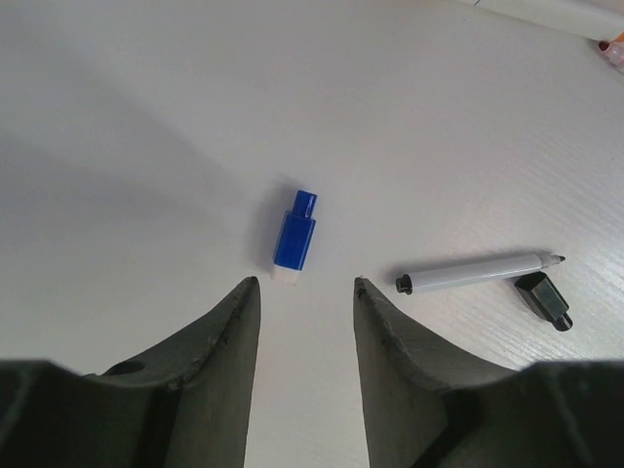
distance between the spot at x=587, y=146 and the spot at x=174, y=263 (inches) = 7.9
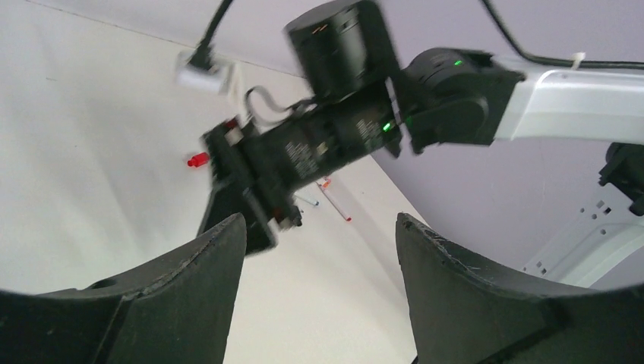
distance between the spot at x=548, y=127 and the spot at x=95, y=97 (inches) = 19.7
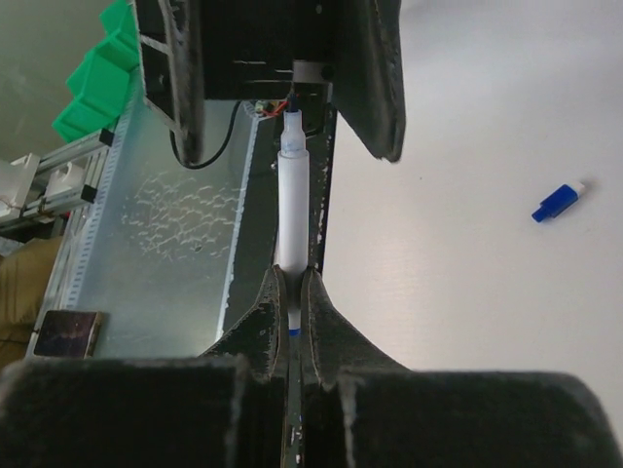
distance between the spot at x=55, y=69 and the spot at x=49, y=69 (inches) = 1.0
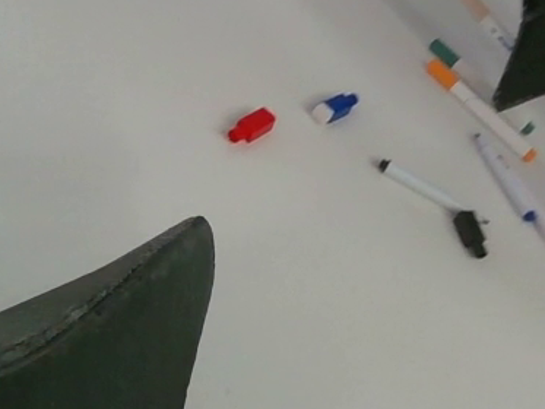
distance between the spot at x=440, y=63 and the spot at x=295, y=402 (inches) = 13.2
